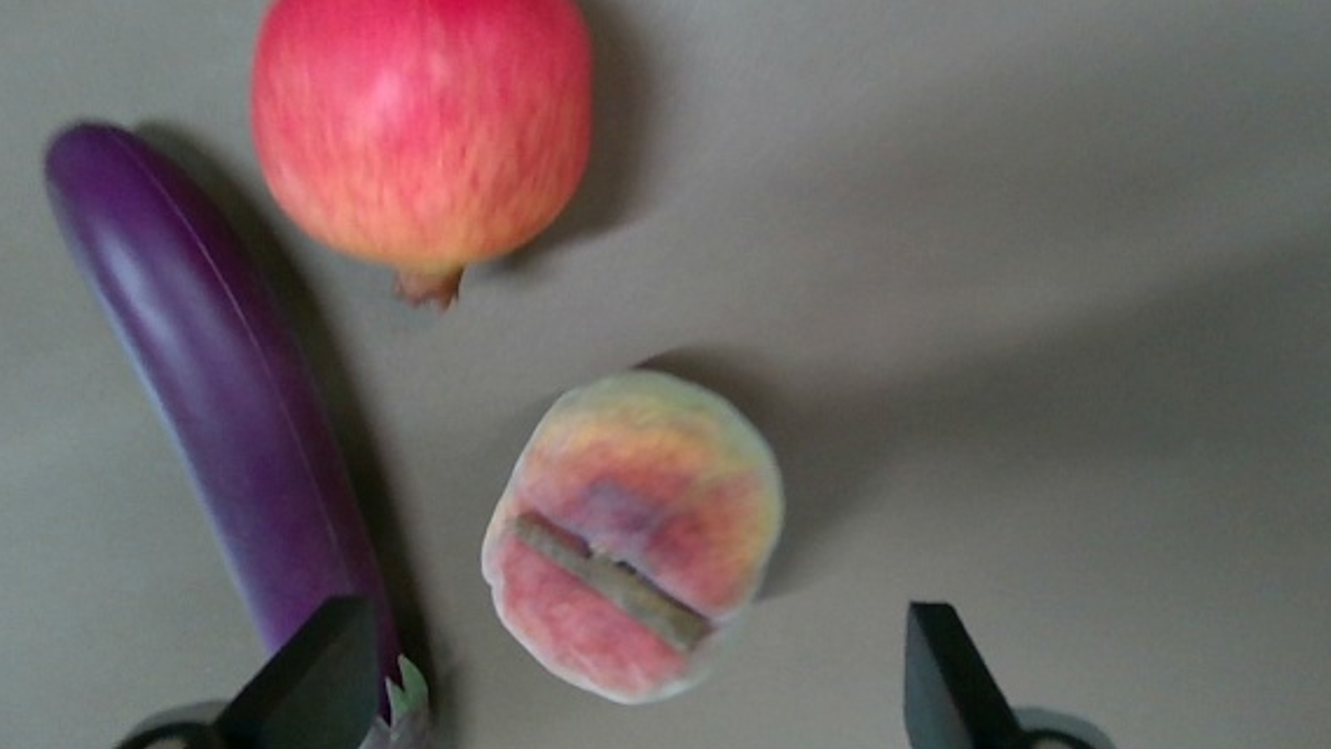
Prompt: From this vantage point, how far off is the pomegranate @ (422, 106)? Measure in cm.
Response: 18 cm

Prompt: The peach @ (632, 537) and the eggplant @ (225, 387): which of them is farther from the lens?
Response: the eggplant

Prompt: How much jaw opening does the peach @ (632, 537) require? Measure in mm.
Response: 64 mm

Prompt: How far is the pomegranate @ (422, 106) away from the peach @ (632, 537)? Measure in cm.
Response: 10 cm

